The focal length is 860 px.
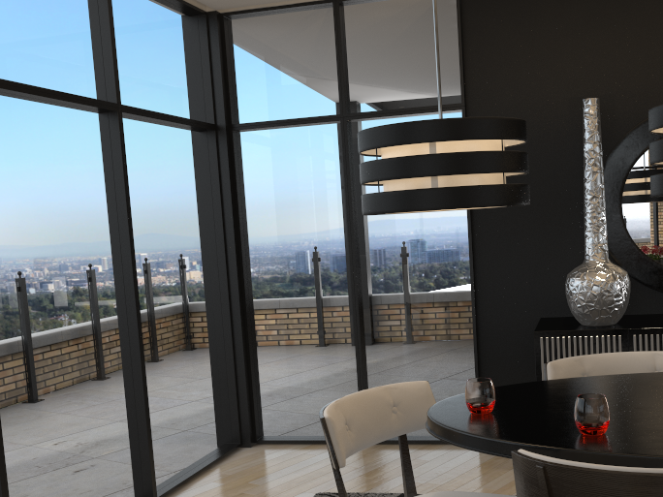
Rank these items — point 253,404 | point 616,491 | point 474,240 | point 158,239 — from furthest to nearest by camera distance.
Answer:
point 253,404 > point 474,240 > point 158,239 > point 616,491

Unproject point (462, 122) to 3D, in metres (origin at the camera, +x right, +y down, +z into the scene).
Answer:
(0.38, -0.36, 2.48)

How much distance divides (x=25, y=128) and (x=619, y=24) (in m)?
3.20

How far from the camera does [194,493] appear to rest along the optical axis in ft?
15.0

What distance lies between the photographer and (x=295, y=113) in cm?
541

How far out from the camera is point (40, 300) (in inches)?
148

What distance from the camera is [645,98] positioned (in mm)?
4806

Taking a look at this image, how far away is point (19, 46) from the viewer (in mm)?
3775

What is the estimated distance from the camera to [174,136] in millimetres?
5027

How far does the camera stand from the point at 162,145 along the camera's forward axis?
4.88m

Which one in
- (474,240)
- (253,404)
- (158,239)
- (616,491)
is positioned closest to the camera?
(616,491)

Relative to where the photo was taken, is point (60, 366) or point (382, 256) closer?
point (60, 366)

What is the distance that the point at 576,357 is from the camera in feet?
11.1

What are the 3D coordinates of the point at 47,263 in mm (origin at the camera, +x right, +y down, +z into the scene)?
(-1242, 68, 3830)

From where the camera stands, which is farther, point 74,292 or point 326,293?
point 326,293

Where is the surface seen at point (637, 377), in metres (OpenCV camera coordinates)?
(1.12, 0.47, 3.05)

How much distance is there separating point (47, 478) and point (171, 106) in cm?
224

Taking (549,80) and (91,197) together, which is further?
(549,80)

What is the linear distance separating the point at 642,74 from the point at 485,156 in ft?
9.02

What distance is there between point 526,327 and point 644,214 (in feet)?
3.08

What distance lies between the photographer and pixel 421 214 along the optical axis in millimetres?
5205

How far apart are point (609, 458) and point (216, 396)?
3.51 m

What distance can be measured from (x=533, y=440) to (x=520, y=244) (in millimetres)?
2860
